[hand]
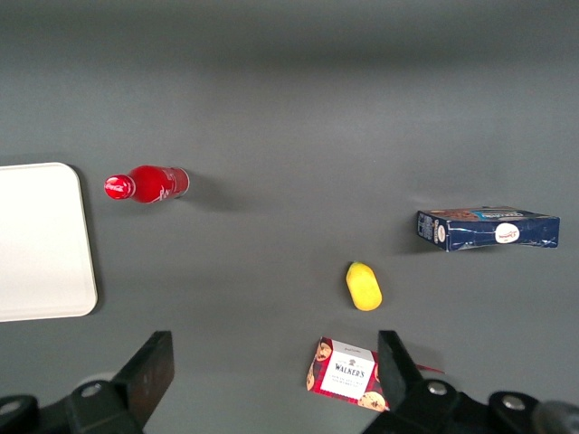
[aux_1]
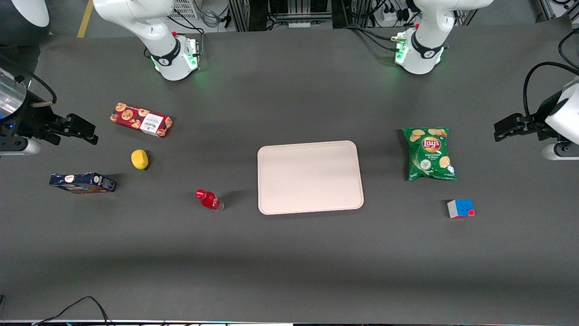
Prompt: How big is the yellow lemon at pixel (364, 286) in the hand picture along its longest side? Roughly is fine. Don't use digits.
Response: eight centimetres

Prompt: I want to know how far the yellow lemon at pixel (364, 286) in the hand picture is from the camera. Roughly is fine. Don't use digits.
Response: fifty-four centimetres

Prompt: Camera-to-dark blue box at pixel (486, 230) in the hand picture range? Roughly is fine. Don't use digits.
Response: forty-four centimetres

